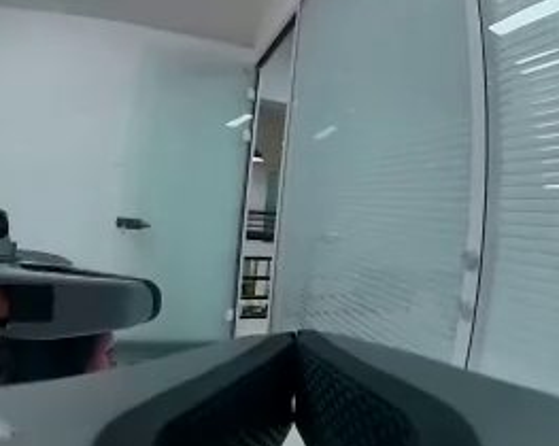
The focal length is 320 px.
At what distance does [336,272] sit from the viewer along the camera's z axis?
3.362ft

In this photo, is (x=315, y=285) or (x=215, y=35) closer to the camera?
(x=315, y=285)

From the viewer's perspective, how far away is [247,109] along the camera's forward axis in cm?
238.5

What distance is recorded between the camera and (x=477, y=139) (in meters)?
0.54

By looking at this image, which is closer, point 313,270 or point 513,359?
point 513,359

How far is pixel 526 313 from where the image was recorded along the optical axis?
440 millimetres

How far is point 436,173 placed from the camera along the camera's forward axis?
645 mm

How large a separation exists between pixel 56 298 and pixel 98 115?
2.40m

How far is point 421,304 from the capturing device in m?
0.67

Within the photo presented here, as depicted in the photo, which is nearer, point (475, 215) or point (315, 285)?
point (475, 215)

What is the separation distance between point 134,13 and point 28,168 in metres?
1.42

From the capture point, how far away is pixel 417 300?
0.68 meters

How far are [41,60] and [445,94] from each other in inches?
104.81

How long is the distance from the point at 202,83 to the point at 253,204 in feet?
3.30

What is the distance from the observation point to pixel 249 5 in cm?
236.7

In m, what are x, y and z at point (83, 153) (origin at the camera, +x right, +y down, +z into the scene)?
(-1.398, -0.459, 2.078)

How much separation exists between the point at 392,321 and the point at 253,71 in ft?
7.28

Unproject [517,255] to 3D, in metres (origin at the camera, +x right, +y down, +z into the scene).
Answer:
(0.398, 0.066, 0.463)

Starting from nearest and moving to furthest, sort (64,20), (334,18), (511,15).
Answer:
(511,15) → (334,18) → (64,20)

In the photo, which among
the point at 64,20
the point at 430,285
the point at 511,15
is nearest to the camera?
the point at 511,15

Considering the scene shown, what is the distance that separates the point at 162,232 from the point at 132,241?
0.22 meters

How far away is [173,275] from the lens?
2337 millimetres

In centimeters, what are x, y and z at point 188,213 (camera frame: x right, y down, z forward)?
(-66.8, -6.3, 231.7)
